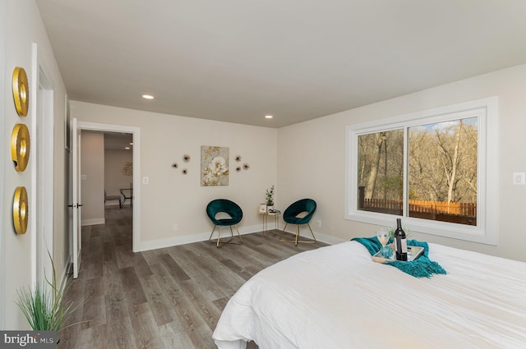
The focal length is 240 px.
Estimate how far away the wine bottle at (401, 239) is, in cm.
166.9
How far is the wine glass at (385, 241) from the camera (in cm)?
178.8
